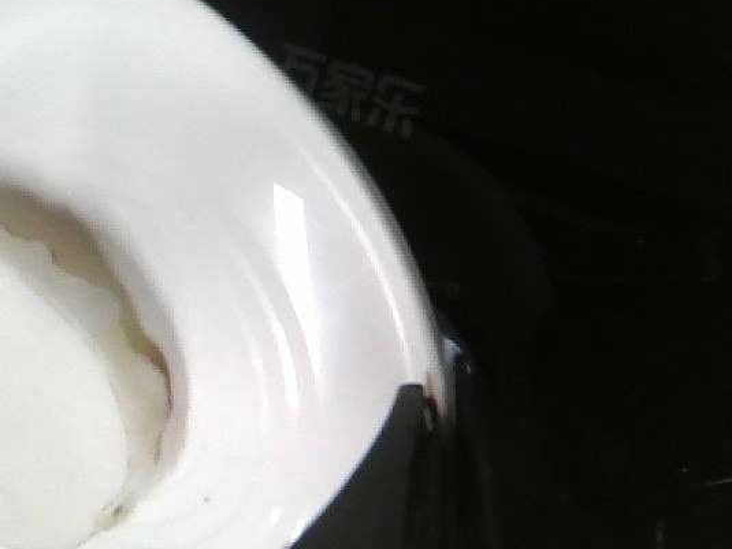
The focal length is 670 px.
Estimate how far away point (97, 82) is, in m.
0.125
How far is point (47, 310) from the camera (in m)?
0.139
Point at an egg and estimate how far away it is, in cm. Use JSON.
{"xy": [55, 415], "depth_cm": 14.3}
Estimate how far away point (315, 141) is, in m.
0.117
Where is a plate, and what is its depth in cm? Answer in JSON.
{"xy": [275, 223], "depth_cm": 12.4}
